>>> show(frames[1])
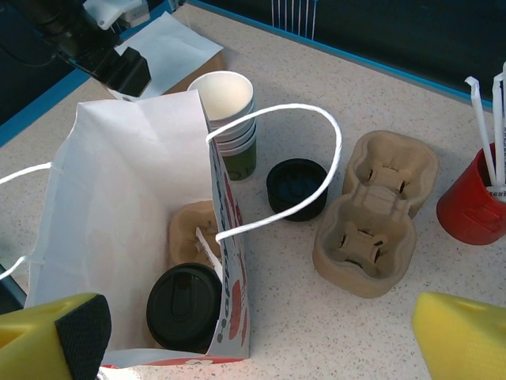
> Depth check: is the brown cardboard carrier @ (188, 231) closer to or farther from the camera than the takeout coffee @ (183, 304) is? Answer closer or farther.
farther
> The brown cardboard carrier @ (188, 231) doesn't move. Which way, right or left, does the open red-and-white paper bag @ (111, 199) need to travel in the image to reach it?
right
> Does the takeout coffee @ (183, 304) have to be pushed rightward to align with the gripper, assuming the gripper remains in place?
yes
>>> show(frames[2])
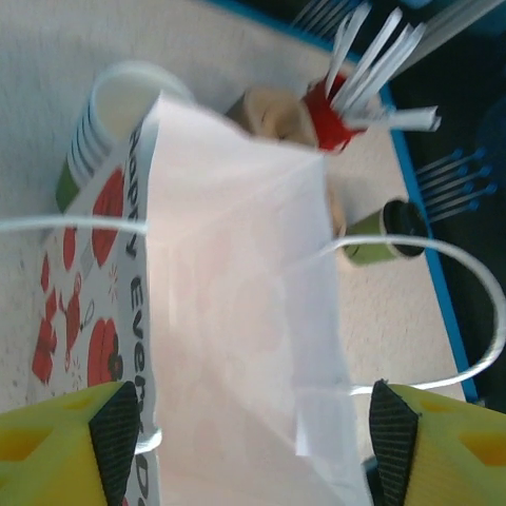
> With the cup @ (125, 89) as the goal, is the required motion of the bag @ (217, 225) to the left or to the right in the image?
left
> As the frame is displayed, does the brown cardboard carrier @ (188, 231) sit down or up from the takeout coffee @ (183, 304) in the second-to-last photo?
up
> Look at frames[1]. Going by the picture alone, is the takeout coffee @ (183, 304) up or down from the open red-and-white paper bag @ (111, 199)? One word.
down
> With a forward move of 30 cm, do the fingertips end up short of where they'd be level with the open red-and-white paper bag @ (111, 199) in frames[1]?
no
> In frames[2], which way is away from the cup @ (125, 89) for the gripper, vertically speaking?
down
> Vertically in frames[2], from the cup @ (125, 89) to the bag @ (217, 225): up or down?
down
